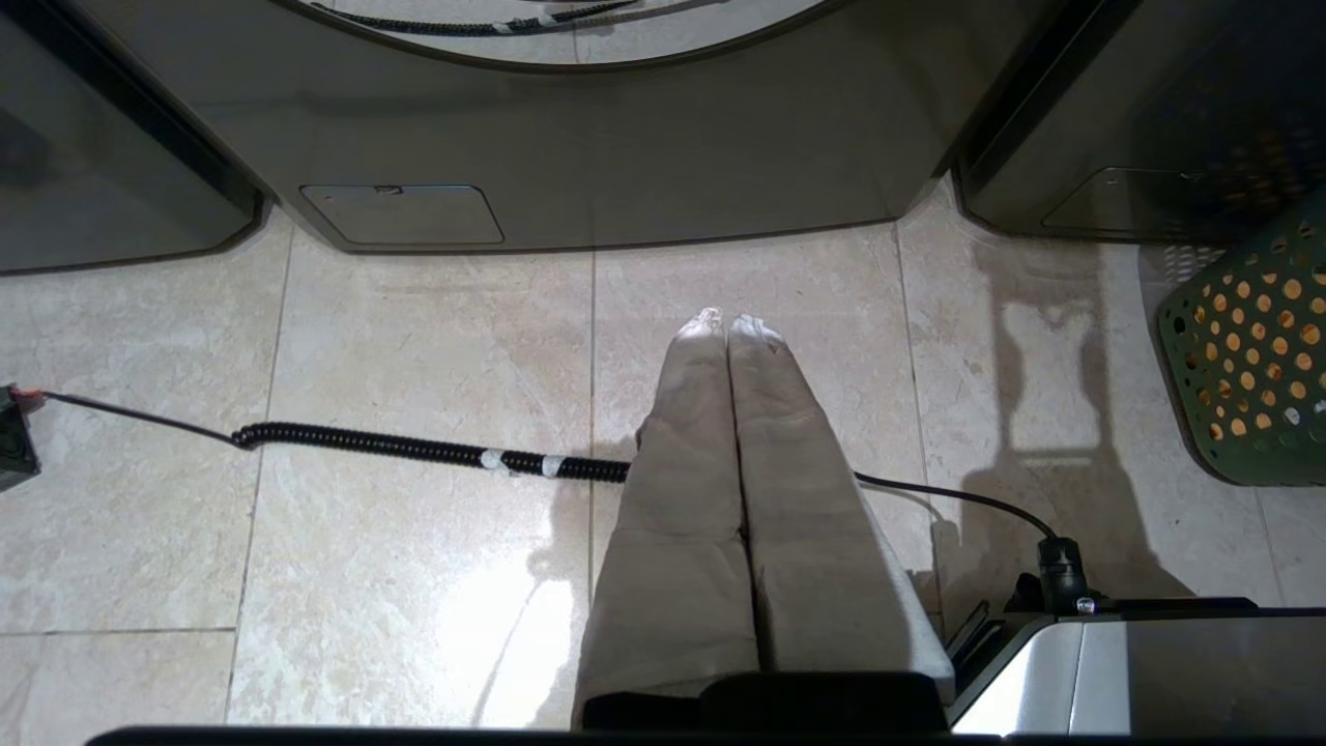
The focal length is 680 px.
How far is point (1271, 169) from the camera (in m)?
0.586
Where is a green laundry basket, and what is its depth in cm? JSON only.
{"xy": [1240, 319], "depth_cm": 58.2}
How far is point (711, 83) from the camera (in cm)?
47.7
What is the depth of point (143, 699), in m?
0.618
